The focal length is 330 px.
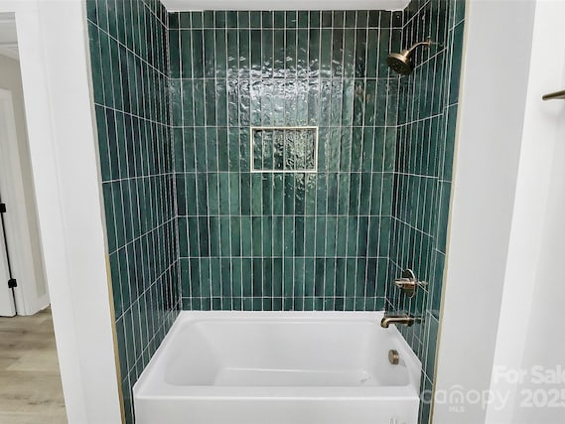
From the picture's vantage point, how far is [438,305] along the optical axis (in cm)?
124

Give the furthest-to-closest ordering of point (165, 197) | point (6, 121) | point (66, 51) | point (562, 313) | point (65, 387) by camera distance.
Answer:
point (6, 121) > point (165, 197) > point (65, 387) > point (66, 51) > point (562, 313)

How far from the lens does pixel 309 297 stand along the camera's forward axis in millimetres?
2075

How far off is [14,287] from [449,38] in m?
3.80

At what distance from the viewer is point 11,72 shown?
285cm

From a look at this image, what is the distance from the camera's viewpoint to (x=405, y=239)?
5.73 feet

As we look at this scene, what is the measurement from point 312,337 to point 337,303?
10.2 inches

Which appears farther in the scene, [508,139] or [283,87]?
[283,87]

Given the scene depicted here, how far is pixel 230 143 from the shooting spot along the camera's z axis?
6.23 feet

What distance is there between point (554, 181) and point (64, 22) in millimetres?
1449

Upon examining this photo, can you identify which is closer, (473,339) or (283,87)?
(473,339)

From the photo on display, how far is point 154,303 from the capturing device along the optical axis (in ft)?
5.25

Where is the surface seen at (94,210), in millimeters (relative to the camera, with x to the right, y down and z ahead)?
(-624, -7, 1088)

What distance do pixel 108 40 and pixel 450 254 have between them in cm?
141

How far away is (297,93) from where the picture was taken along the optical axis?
1.85m

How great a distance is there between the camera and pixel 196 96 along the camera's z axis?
1859 mm

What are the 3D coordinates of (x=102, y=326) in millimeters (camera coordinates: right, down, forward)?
(-638, 405, 1161)

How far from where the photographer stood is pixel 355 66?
183 cm

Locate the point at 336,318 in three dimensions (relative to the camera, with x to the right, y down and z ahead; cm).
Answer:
(33, 66, 206)

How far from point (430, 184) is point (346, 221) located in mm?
627

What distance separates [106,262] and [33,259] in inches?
103

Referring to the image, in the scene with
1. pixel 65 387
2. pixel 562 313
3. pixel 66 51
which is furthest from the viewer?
pixel 65 387

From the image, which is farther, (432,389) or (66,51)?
(432,389)
